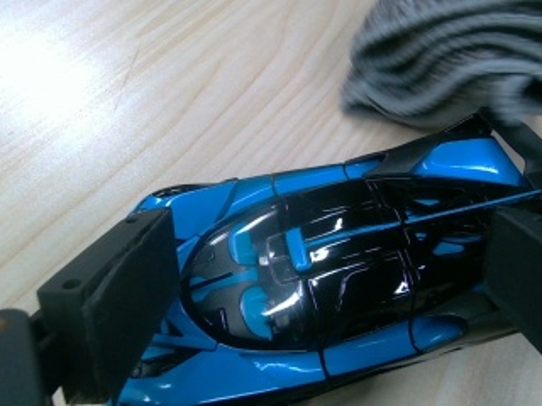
Prompt: Determine the distance from the blue toy car near <334, 279> to the spot at pixel <478, 202>.
Response: 0.051m

Prompt: Which of the spot at pixel <442, 80> and the blue toy car near <334, 279> is the camera farther from?
Response: The spot at pixel <442, 80>

Prompt: For the spot at pixel <16, 97> and the spot at pixel <463, 65>, how much farther from the camera is the first?
Response: 0.036m

Prompt: What distance separates the spot at pixel <16, 97> from the spot at pixel <463, 65>?
Response: 0.191m

Prompt: Report the point-to-point distance between the spot at pixel <442, 80> and the spot at pixel <265, 383>.
Response: 0.127m

Prompt: What is the depth value of the spot at pixel <481, 151>?
Response: 0.115m

Prompt: Distance of the spot at pixel <265, 383> from the lens?
Response: 0.088m

Prompt: What's the z-distance of the spot at pixel <432, 68> from the camera?
Response: 0.144m

